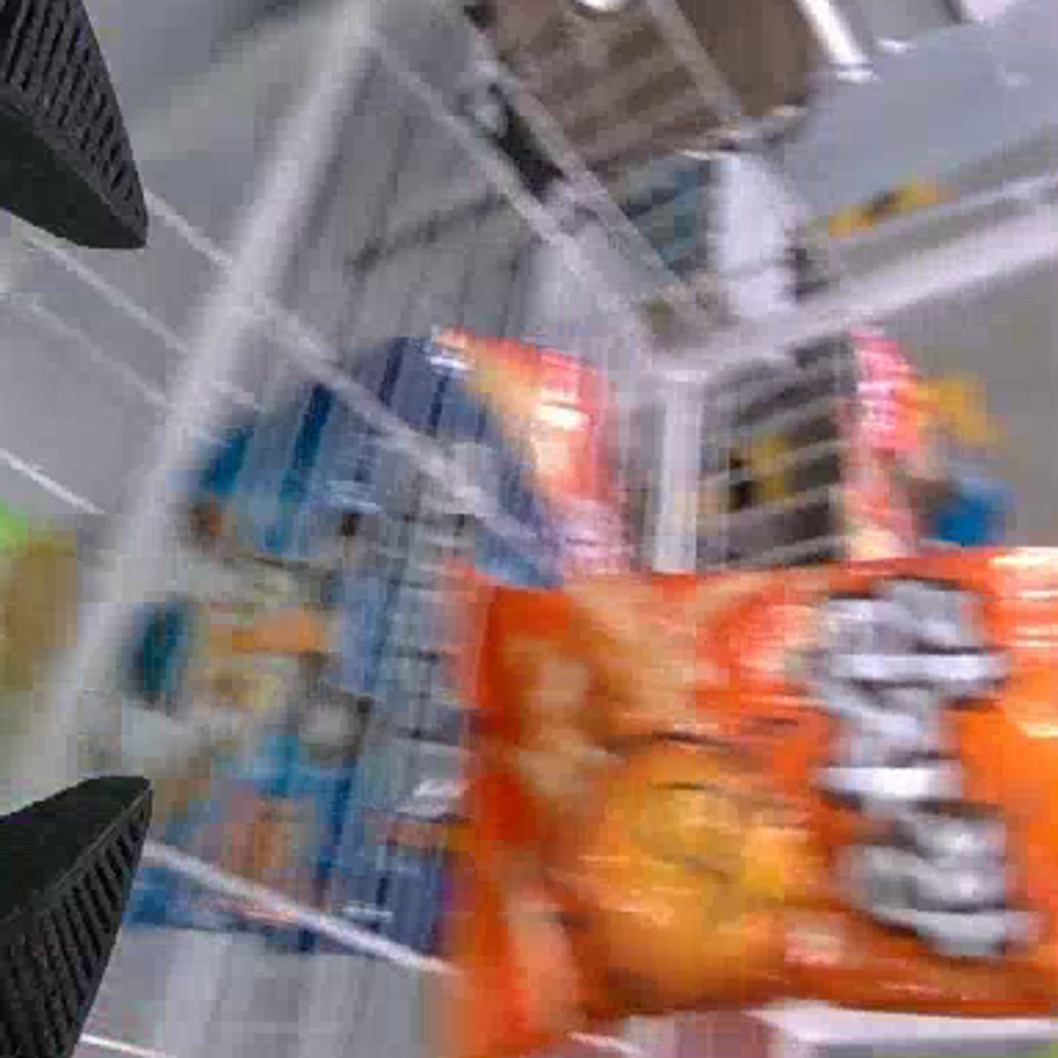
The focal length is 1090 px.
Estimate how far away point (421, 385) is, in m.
0.476
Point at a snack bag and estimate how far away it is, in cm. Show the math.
Position in the image: (843, 783)
Opposite edges: (796, 570), (828, 997)
Size in the image = √((828 − 796)² + (997 − 570)²) = 428 px
Real size ≈ 13.2 cm
Depth = focal length × real size / size in the image = 1090 × 13.2 / 428 = 33.6 cm
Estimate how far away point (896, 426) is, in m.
1.490
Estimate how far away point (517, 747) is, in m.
0.333
